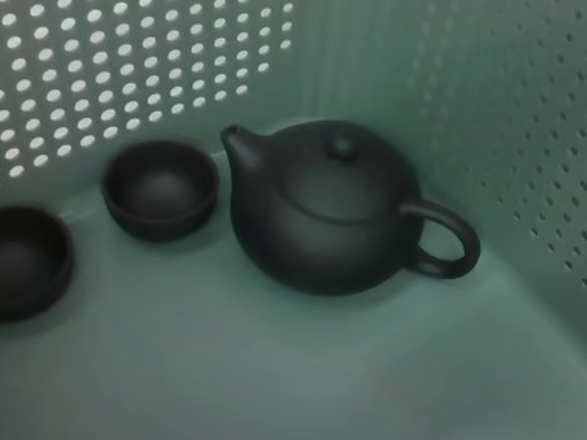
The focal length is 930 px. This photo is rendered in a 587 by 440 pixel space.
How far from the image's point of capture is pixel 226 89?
42.8 cm

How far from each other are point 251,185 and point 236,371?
0.077 meters

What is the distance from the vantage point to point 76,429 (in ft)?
1.205

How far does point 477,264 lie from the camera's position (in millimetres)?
428

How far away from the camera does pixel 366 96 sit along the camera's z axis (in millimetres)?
457

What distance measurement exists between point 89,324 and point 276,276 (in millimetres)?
78

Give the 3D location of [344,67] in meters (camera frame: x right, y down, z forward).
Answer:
(0.024, -0.073, 0.448)

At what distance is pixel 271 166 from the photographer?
0.398 m

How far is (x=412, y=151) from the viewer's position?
0.452 meters

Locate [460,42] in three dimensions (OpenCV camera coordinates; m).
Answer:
(0.070, -0.075, 0.389)

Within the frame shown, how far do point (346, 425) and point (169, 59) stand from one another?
167 millimetres

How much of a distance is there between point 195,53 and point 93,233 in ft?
0.295

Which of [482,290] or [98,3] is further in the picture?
[482,290]

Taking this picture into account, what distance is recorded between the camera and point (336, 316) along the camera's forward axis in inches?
15.90

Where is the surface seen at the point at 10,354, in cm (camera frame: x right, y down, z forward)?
(-11.0, 5.2, 38.3)

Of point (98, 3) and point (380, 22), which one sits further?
point (380, 22)

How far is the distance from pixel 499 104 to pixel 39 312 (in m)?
0.205

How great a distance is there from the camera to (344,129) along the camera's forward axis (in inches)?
16.19

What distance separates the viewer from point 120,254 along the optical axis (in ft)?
1.355

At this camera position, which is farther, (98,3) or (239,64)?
(239,64)

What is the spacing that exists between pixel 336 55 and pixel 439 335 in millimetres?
141
